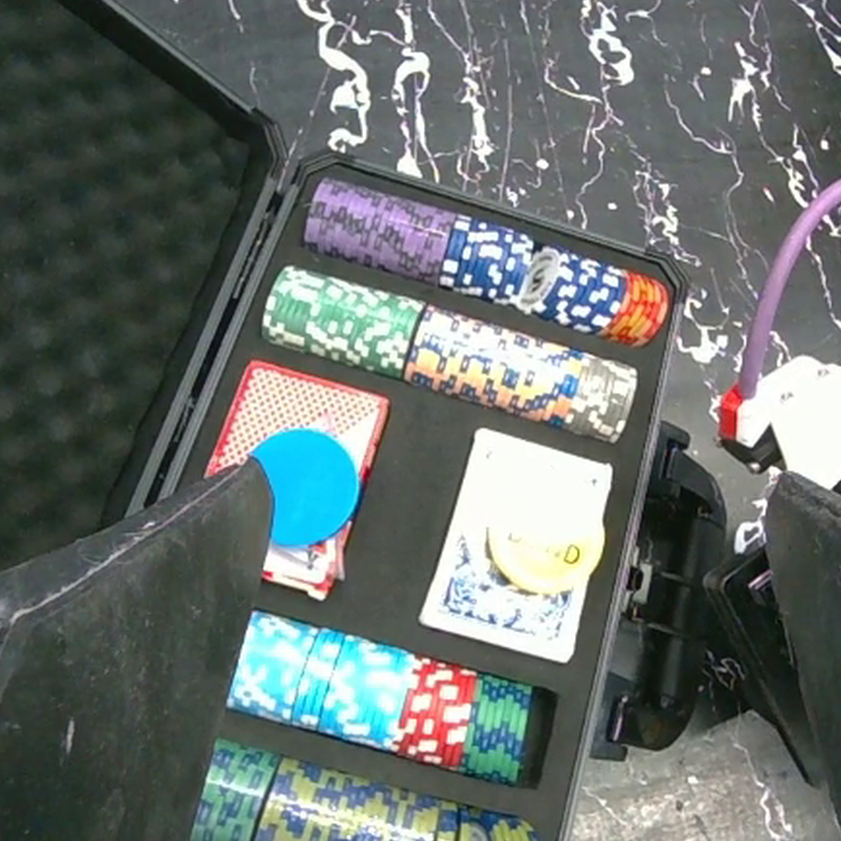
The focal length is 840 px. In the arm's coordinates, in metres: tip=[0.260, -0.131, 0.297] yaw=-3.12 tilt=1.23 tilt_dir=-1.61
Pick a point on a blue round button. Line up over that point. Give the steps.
Blue round button: pixel (309, 466)
Spot straight below the gripper: (431, 603)
Error right in the image ≈ -0.053 m
Error up in the image ≈ 0.053 m
Image right, in the arm's axes = (cos(yaw), sin(yaw)) = (cos(-3.12), sin(-3.12)) = (-1.000, -0.022)
Image up, in the arm's axes = (-sin(yaw), cos(yaw)) = (0.022, -1.000)
Move = error right × image right + error up × image up = -0.053 × (-1.000, -0.022) + 0.053 × (0.022, -1.000) = (0.054, -0.052) m
New position = tip + move = (0.260, -0.131) + (0.054, -0.052) = (0.314, -0.183) m
Distance to move = √(0.054² + (-0.052)²) = 0.075 m
Lined up to begin with (within 0.02 m)? 0.075 ≥ 0.02, so no
